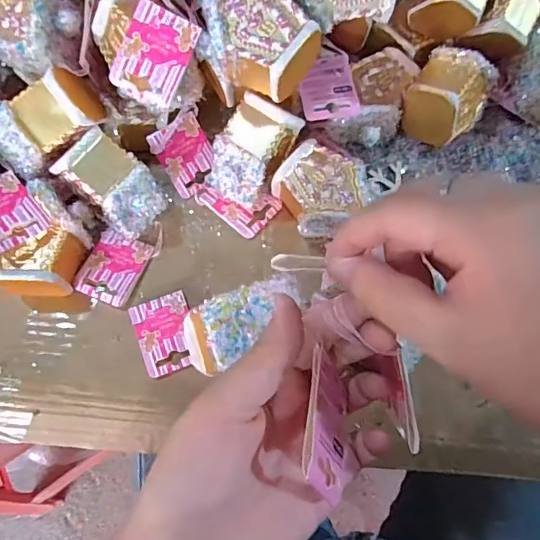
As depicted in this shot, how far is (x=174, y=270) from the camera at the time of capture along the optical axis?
40.9 cm

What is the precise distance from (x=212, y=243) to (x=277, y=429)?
22.6cm

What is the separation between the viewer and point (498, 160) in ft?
1.48

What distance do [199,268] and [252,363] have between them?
0.22 meters

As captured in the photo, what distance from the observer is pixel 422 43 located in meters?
0.45

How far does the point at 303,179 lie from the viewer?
0.39 meters

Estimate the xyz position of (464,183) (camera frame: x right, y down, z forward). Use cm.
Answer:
(7.3, -3.3, 18.9)

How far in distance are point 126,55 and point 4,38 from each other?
11.2 centimetres

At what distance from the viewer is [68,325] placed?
1.279ft

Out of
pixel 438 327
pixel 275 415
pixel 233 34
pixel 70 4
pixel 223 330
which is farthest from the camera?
pixel 70 4

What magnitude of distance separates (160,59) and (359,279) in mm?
228

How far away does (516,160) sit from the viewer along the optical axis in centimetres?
45.3

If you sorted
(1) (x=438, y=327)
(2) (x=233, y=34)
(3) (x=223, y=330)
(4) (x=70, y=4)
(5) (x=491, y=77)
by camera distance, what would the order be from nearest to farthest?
(1) (x=438, y=327) < (3) (x=223, y=330) < (2) (x=233, y=34) < (4) (x=70, y=4) < (5) (x=491, y=77)

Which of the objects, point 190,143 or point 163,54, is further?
point 190,143

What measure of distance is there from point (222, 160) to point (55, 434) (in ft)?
0.82

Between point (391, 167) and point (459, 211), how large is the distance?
284 millimetres

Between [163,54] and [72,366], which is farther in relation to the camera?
[72,366]

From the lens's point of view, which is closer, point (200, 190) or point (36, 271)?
point (36, 271)

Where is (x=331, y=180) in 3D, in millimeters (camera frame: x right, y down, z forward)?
(48, -70, 393)

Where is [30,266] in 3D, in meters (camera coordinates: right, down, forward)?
(-0.179, -0.003, 0.365)

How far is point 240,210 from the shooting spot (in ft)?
1.40

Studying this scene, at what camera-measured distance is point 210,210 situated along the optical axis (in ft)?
1.40

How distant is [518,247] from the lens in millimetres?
167
